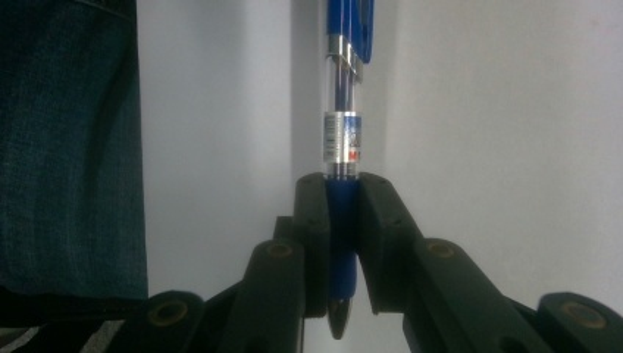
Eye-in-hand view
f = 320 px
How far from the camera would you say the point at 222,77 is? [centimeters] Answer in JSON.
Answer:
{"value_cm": 13.0}
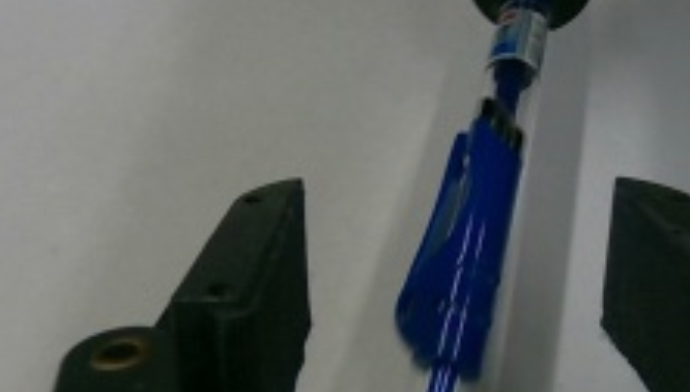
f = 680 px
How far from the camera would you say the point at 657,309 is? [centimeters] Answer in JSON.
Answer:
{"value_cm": 8.4}
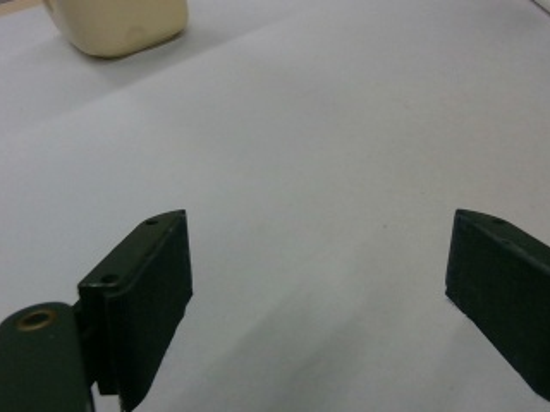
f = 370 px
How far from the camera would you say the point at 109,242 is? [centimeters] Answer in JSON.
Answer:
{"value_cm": 16.3}
